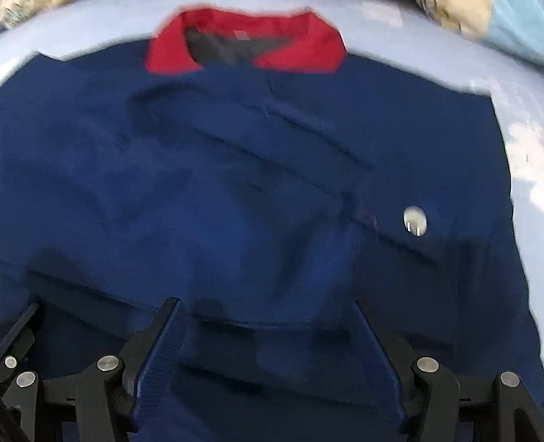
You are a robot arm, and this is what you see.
Depth check: is the surface at column 238, row 153 in front of the surface at column 36, row 59 from the camera's point of view? Write 1 for yes and 0 for no. Answer: 1
depth of the surface at column 395, row 229
I need it in inches. Round it. Answer: 6
Work out how far the surface at column 238, row 282 is from the surface at column 238, row 153. I need it in inches. Round it. Answer: 3
From the camera, how far is the surface at column 25, row 112? I need it in inches. Round it. Answer: 7
How far is the surface at column 238, row 282 from me, looking through this camera? I need it in inches. Round it. Answer: 5
How far away from the viewer does the surface at column 287, row 432 sit? I need it in inches. Round it. Answer: 4
the depth at the surface at column 97, row 2? I need it in inches. Round it. Answer: 15
